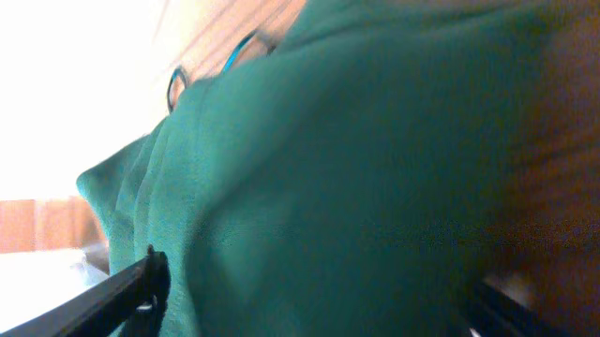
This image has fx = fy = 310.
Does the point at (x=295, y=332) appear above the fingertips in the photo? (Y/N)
N
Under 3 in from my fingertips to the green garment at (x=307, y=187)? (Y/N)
Y
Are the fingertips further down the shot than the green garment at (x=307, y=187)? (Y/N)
Y
